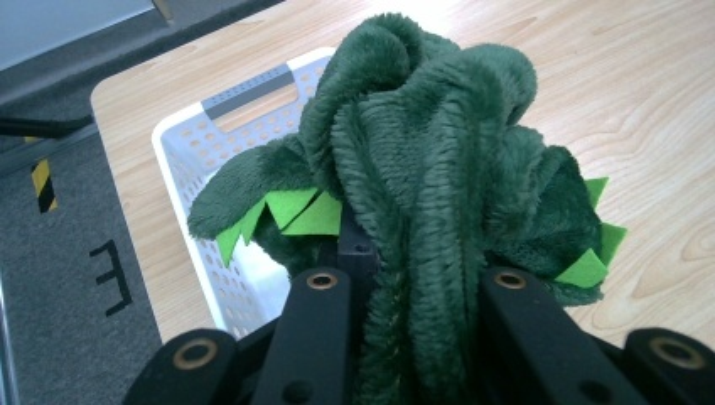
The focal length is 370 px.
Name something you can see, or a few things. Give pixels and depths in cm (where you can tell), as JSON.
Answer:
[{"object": "basket", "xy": [181, 152], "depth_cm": 31.4}, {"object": "plush toy", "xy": [430, 159]}]

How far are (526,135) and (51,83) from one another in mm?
1608

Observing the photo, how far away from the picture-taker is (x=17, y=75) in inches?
46.43

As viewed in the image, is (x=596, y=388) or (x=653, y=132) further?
(x=653, y=132)

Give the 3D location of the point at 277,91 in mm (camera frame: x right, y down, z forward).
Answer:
(-73, -100, 331)

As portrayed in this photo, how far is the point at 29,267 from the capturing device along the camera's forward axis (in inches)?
38.60

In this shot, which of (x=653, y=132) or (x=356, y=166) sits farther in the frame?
(x=653, y=132)

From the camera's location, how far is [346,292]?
0.224 ft

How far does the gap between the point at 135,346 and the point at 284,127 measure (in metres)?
0.820

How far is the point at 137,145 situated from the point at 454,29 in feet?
1.210

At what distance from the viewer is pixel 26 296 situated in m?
0.952

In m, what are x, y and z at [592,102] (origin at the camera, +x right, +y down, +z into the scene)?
(0.236, -0.101, 0.366)

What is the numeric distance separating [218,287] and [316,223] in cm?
18.2

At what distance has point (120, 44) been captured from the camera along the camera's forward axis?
1268 mm

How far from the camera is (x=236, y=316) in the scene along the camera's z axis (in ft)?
0.836

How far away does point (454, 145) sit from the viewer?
7.0cm

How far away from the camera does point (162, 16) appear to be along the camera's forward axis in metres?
1.300

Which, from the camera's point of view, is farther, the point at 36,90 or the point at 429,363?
the point at 36,90
